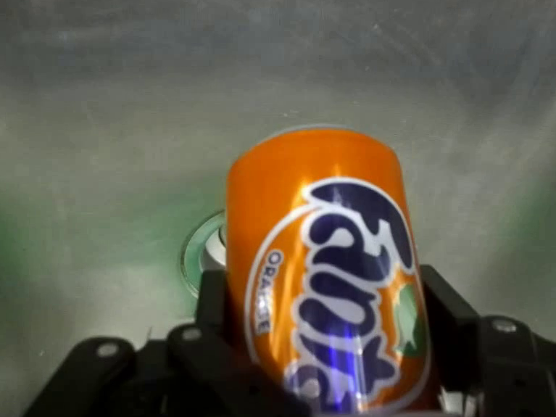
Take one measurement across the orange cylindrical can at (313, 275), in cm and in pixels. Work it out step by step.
Actual size ≈ 5.1 cm
Edges: (228, 288), (417, 260)
Size in the image = √((417 − 228)² + (288 − 260)²) = 191 px
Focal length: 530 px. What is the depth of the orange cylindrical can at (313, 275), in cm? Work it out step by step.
Distance from the camera = focal length × actual size ÷ size in the image = 530 × 5.1 ÷ 191 = 14.2 cm
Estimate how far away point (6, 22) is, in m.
0.252
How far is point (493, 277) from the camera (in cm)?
37.7
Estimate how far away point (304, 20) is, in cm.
26.7
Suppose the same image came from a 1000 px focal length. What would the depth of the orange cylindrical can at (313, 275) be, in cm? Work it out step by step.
Distance from the camera = focal length × actual size ÷ size in the image = 1000 × 5.1 ÷ 191 = 26.7 cm
